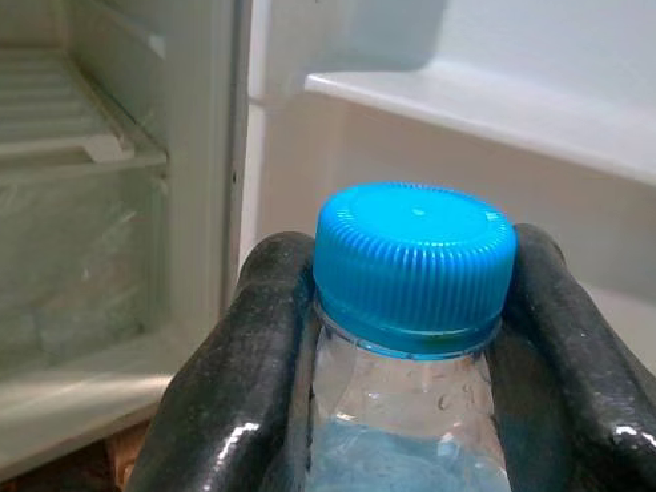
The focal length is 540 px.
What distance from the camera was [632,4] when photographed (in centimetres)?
27.8

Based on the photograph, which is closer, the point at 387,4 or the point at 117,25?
the point at 387,4

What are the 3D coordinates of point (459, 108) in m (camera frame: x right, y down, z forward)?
(0.073, -0.077, 0.293)

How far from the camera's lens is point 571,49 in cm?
29.9

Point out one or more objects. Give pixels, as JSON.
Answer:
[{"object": "water bottle", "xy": [413, 455]}]

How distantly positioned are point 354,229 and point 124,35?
53.9 centimetres

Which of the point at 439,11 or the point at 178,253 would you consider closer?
the point at 439,11

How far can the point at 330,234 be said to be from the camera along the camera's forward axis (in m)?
0.076

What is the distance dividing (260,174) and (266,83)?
0.058m

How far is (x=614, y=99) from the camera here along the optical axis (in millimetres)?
299

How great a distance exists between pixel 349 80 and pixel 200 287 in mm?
335

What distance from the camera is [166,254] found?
59.9 centimetres

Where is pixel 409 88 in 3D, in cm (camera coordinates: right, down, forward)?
(4.7, -9.1, 30.4)

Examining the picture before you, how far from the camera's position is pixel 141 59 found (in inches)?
20.17

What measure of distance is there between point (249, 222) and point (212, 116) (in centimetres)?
14.6

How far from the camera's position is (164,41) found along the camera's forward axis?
1.539ft

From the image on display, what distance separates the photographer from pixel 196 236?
21.18 inches

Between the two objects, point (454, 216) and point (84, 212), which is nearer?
point (454, 216)
